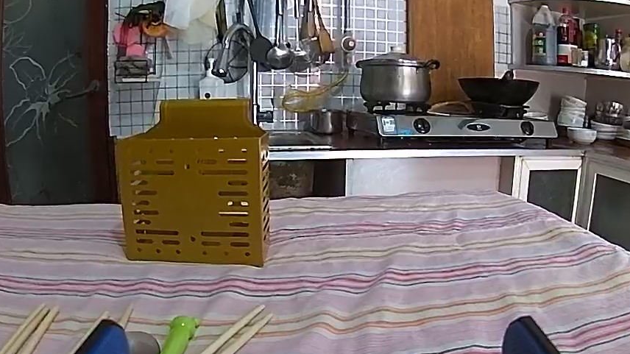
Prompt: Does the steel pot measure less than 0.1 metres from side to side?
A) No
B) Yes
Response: A

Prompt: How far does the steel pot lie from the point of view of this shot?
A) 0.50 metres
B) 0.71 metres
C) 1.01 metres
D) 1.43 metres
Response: D

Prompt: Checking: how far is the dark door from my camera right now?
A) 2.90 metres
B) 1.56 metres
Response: B

